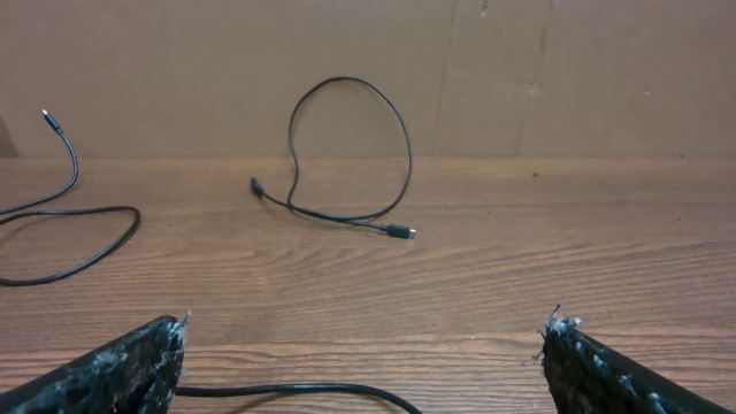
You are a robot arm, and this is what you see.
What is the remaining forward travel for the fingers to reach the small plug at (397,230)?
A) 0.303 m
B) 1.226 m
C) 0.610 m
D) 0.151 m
A)
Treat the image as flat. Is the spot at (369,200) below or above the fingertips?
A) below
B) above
B)
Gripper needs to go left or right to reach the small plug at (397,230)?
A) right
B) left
A)
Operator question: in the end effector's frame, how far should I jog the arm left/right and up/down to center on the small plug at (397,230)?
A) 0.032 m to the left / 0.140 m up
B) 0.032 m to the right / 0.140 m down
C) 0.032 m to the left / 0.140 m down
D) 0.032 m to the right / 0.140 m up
B)
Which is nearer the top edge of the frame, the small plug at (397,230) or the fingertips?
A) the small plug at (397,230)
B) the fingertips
A)
